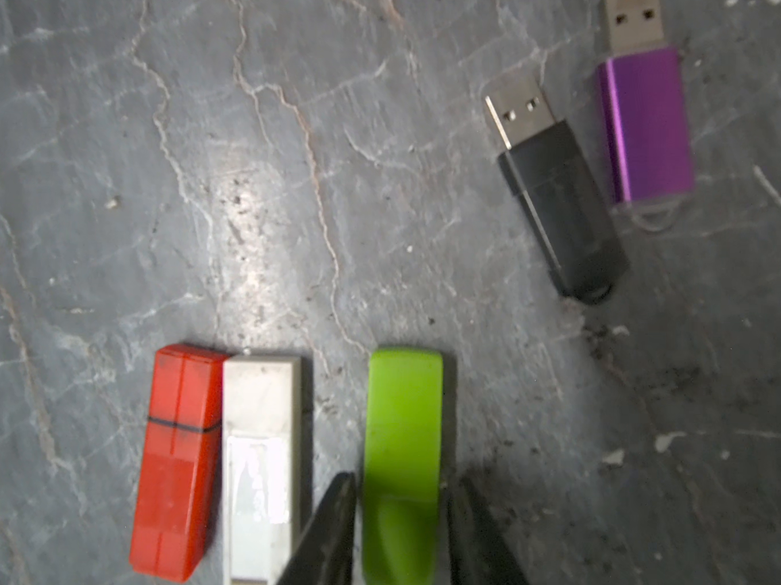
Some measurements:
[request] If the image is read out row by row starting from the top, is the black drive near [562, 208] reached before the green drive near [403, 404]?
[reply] yes
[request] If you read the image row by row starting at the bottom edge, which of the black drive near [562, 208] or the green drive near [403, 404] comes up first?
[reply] the green drive
